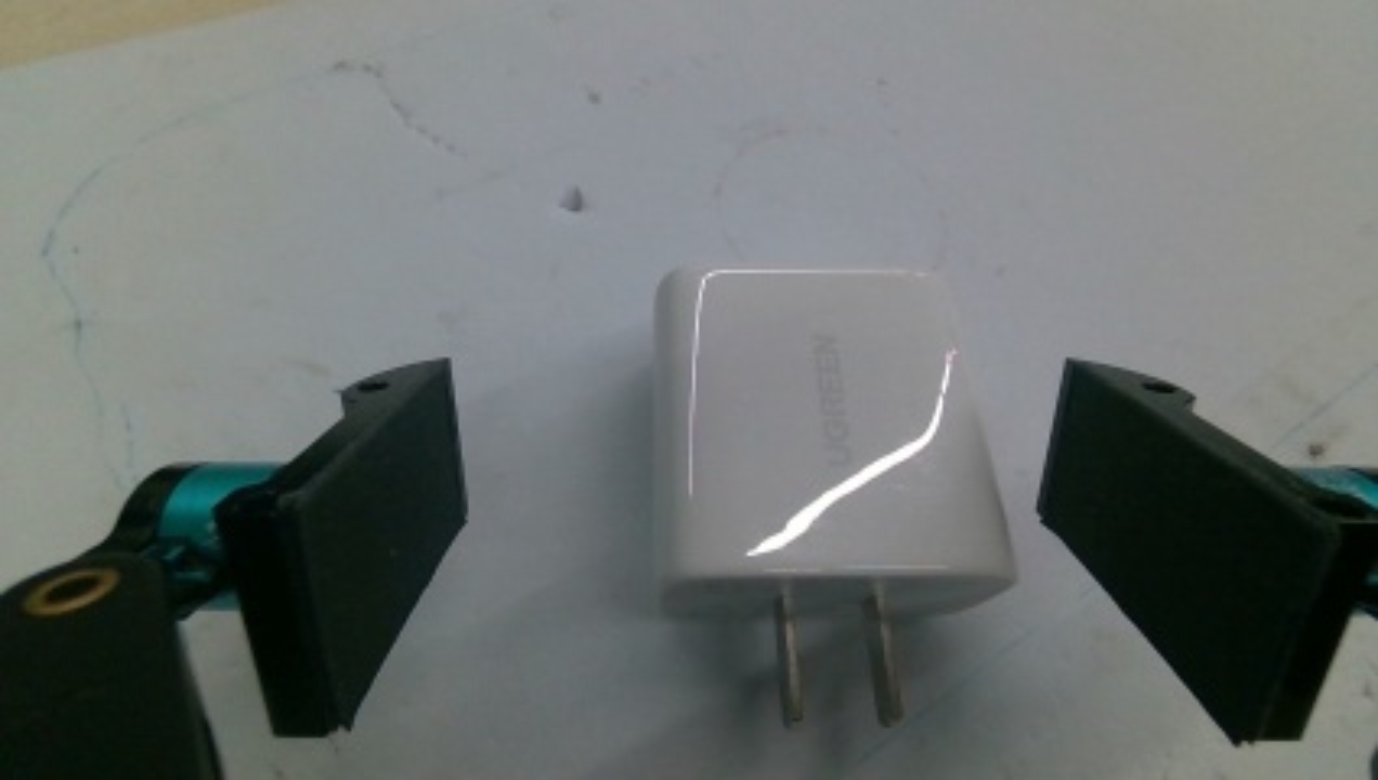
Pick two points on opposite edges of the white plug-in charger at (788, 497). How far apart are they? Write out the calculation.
Physical size ≈ 4.5 cm
Endpoints: (658, 497), (999, 497)
Apparent size = 999 − 658 = 341 px
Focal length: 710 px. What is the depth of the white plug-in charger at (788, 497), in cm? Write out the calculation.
Distance from the camera = focal length × physical size / apparent size = 710 × 4.5 / 341 = 9.4 cm
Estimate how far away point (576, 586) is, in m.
0.110
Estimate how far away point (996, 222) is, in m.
0.154
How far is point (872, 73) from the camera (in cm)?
17.5
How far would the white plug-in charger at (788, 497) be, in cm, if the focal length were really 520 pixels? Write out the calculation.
Distance from the camera = focal length × physical size / apparent size = 520 × 4.5 / 341 = 6.9 cm
